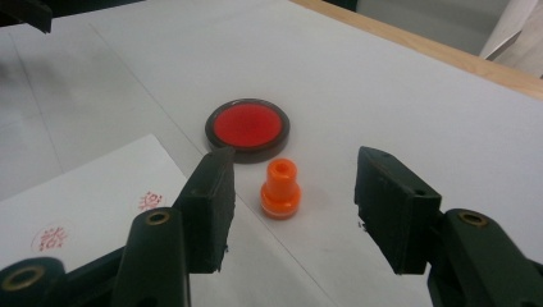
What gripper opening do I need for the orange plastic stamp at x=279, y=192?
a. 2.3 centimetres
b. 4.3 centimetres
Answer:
a. 2.3 centimetres
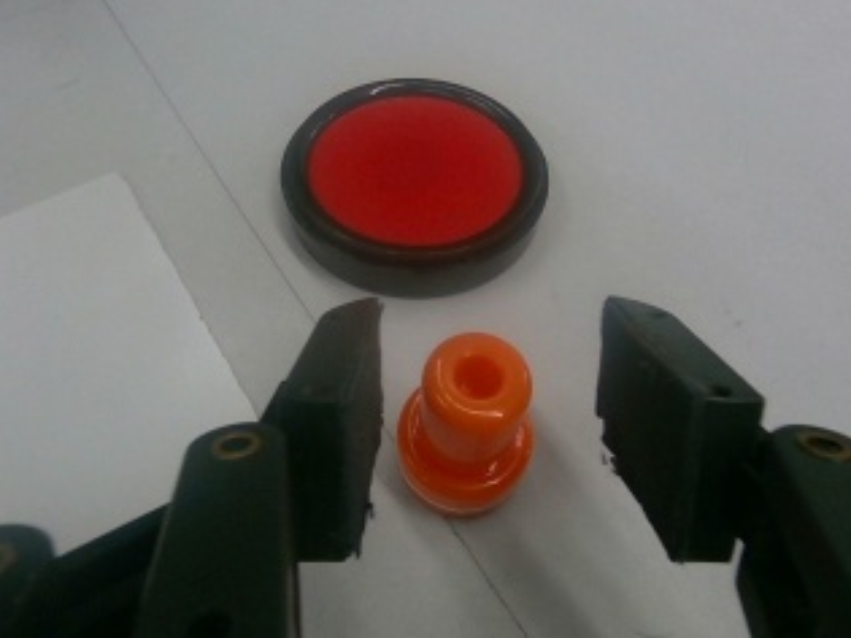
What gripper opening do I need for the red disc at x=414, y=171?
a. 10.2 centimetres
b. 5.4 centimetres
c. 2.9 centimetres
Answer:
b. 5.4 centimetres
